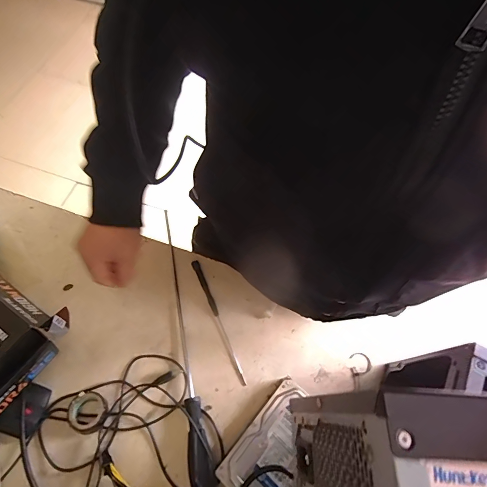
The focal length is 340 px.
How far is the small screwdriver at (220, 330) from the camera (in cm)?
51.1
